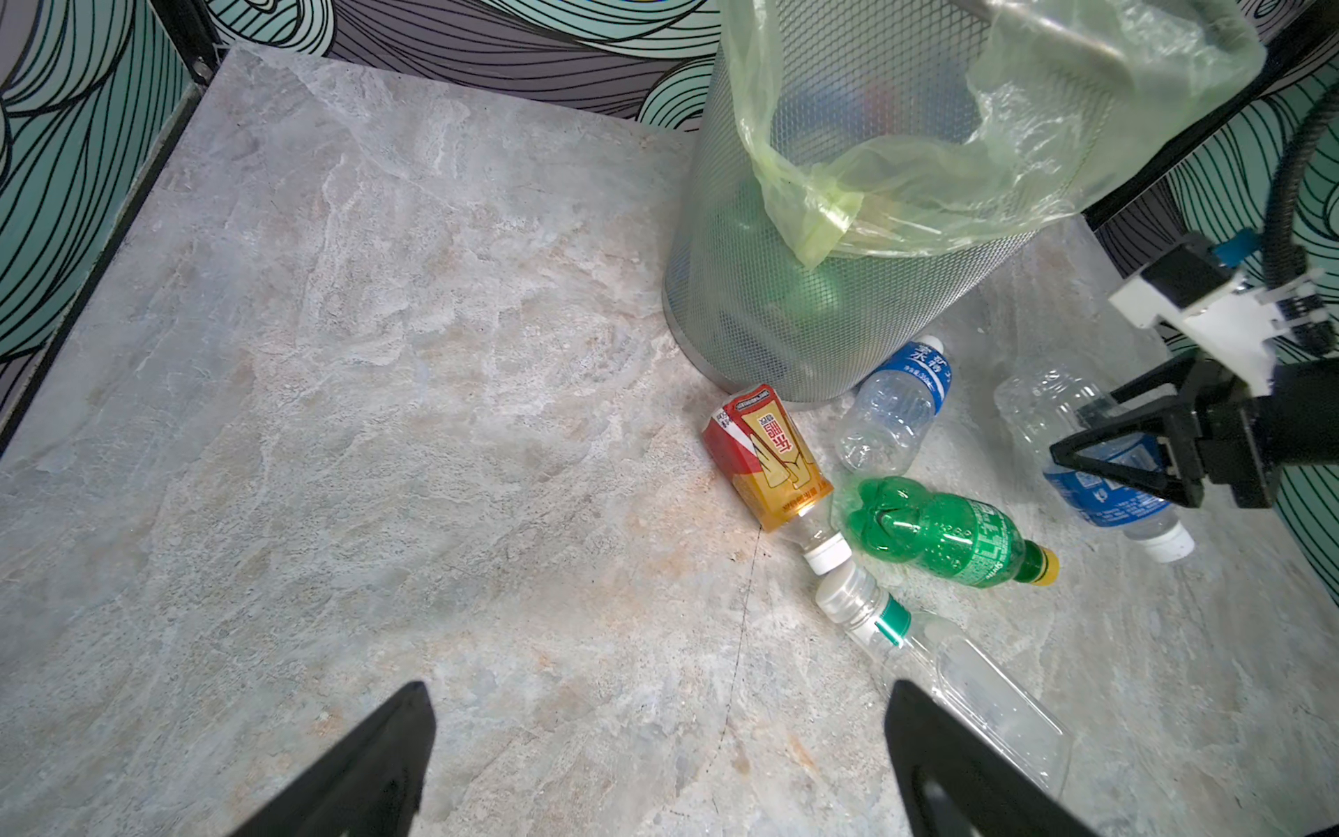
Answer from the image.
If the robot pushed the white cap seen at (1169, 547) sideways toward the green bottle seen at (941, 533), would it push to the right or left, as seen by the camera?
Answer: left
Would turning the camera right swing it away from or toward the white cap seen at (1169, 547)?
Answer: toward
